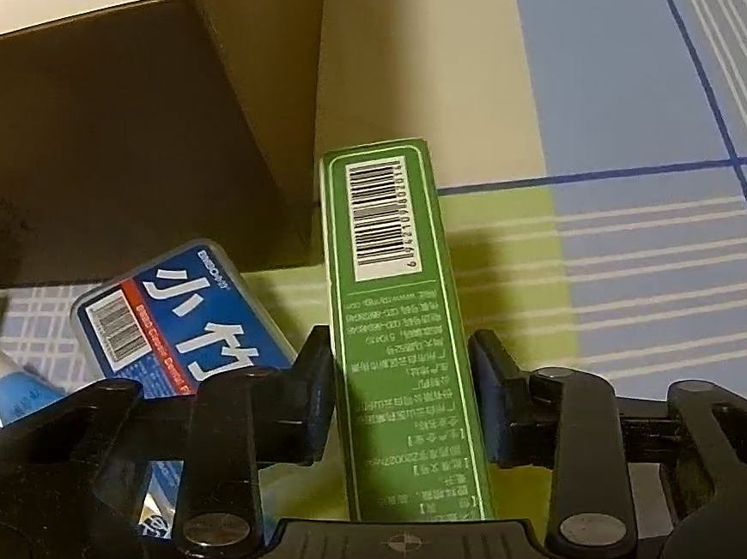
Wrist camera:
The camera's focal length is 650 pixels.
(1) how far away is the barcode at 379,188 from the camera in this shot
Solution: Close to 15.2 centimetres.
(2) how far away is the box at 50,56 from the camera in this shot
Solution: Close to 13.7 centimetres.
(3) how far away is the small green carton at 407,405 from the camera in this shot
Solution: Close to 12.0 centimetres.
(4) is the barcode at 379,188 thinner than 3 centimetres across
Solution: Yes
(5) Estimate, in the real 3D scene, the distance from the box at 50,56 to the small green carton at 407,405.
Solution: It's about 11.5 centimetres.
